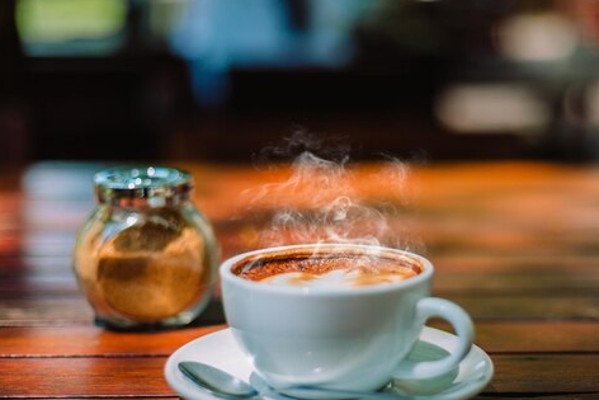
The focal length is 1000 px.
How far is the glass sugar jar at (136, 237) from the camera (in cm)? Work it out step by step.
Endpoints: (144, 167), (144, 327)
Real span ≈ 13.9 cm
Span in the image = 327 - 167 = 160 px
Depth = focal length × real span / span in the image = 1000 × 13.9 / 160 = 86.9 cm
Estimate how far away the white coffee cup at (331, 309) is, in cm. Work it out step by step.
Endpoints: (225, 320), (472, 320)
Real span ≈ 15.6 cm
Span in the image = 472 - 225 = 247 px
Depth = focal length × real span / span in the image = 1000 × 15.6 / 247 = 63.2 cm
